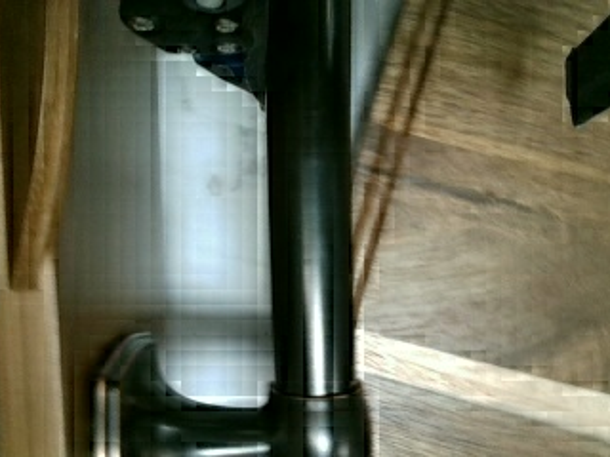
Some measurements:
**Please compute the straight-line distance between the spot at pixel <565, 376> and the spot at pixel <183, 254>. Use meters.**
Roughly 0.146 meters in a straight line.

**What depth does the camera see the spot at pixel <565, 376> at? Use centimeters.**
I'd say 21.5 centimeters.

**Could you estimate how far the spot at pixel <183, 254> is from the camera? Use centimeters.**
About 21.9 centimeters from the camera.

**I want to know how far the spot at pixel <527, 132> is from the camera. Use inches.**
Around 8.3 inches.

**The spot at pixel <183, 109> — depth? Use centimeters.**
21.7 centimeters, roughly.

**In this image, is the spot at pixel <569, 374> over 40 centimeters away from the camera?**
no

